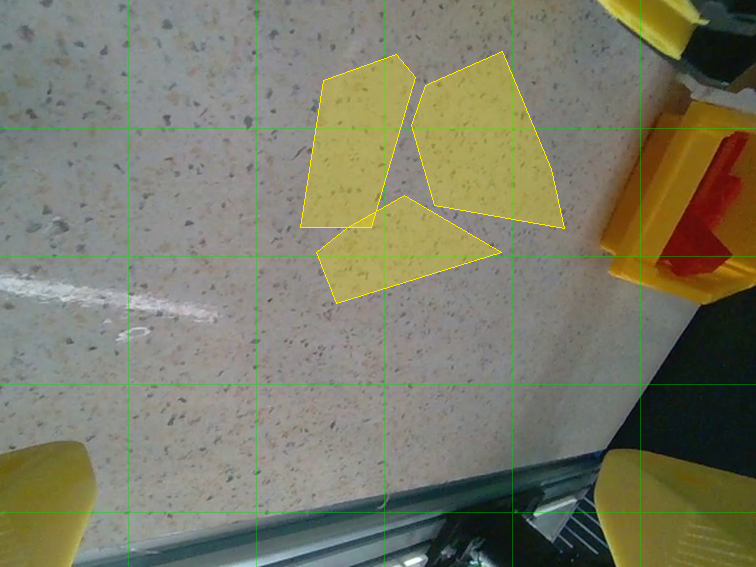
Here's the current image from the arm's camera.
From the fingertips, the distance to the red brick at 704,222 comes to 397 mm.
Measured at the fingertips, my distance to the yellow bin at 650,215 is 331 mm.
